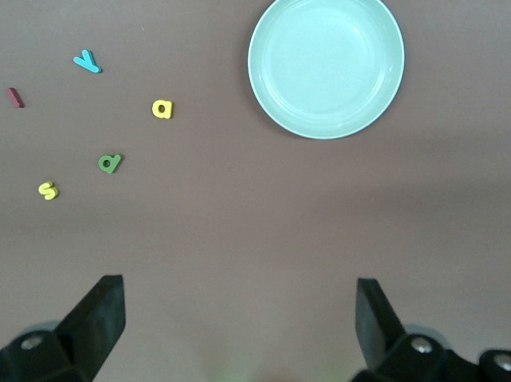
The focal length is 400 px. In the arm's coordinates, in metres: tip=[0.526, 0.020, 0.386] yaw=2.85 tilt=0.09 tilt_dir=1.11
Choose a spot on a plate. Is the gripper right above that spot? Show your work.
Plate: pixel (326, 44)
Going straight down, the gripper lands at: (263, 128)
Error right in the image ≈ 0.084 m
Error up in the image ≈ 0.112 m
Image right, in the arm's axes = (cos(yaw), sin(yaw)) = (cos(2.85), sin(2.85)) = (-0.958, 0.287)
Image up, in the arm's axes = (-sin(yaw), cos(yaw)) = (-0.287, -0.958)
Move = error right × image right + error up × image up = 0.084 × (-0.958, 0.287) + 0.112 × (-0.287, -0.958) = (-0.113, -0.083) m
Target = tip + move = (0.526, 0.020) + (-0.113, -0.083) = (0.413, -0.063) m
Distance to move = √((-0.113)² + (-0.083)²) = 0.140 m
Lined up (within 0.02 m)? 0.140 ≥ 0.02, so no
